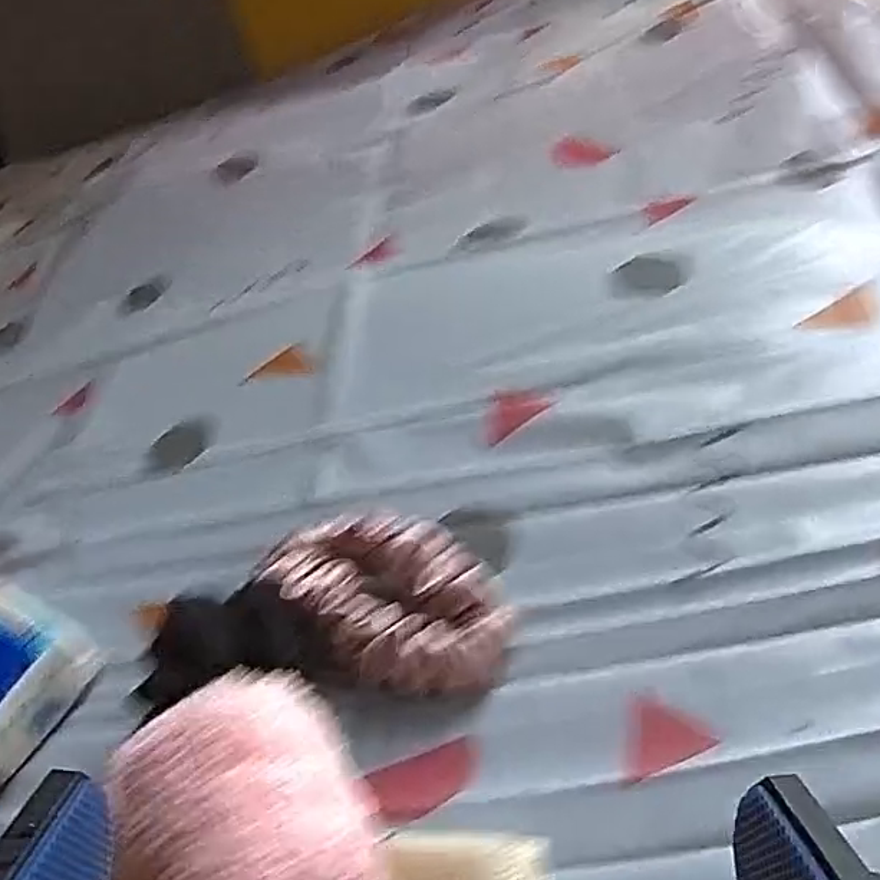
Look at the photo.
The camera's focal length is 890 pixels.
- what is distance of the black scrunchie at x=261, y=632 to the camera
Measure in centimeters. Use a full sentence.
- The black scrunchie at x=261, y=632 has a depth from the camera of 22.4 cm.
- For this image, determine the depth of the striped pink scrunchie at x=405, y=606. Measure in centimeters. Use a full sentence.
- The striped pink scrunchie at x=405, y=606 has a depth from the camera of 24.6 cm.
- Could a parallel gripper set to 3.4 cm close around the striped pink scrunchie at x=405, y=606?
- no
